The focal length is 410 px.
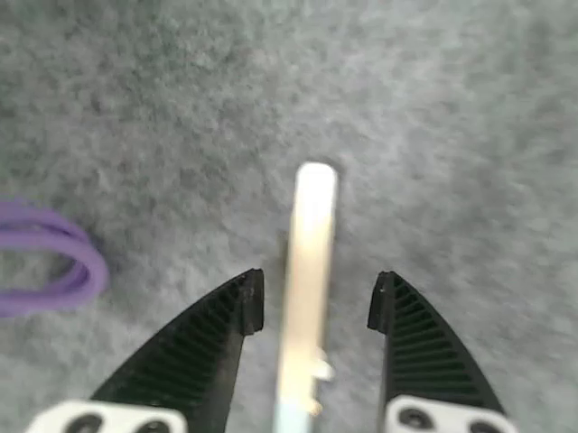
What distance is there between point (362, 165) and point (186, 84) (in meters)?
0.06

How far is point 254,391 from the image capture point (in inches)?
5.71

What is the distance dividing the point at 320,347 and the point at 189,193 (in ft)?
0.21

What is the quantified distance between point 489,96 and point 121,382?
125 mm

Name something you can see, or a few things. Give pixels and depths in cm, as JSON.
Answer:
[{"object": "white pen", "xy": [312, 240], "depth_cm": 12.3}]

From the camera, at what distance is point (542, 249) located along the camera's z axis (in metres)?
0.14

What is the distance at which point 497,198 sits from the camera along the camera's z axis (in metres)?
0.14

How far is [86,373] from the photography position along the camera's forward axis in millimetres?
135

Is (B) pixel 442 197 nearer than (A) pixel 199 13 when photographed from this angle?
No

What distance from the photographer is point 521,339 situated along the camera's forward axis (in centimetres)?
15.3

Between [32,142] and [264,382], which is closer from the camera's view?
[32,142]

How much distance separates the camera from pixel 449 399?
0.08 m

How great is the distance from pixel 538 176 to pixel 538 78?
0.03 metres

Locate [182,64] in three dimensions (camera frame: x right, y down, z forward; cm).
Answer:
(-3.2, -4.2, 11.3)

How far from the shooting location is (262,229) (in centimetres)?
12.9

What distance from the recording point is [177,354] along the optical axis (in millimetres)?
90

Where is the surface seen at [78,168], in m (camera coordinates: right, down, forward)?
(-0.063, -0.014, 0.117)
